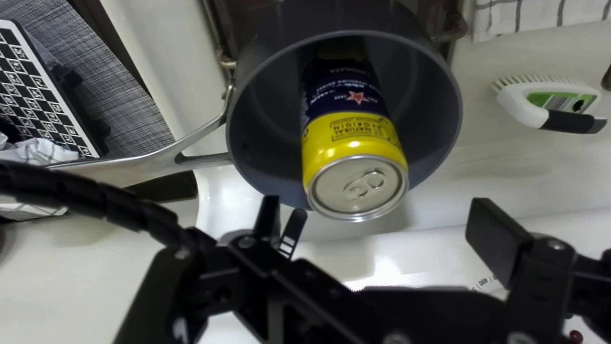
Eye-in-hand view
<question>What's your best estimate of how long the can is?
(a) 10.1 cm (b) 15.0 cm</question>
<answer>(a) 10.1 cm</answer>
<question>What's the camera's distance to the can?
(a) 17.0 cm (b) 11.6 cm</question>
<answer>(a) 17.0 cm</answer>
<question>teleop here, will the can fit between the pads at 9.7 cm open?
(a) No (b) Yes</question>
<answer>(b) Yes</answer>
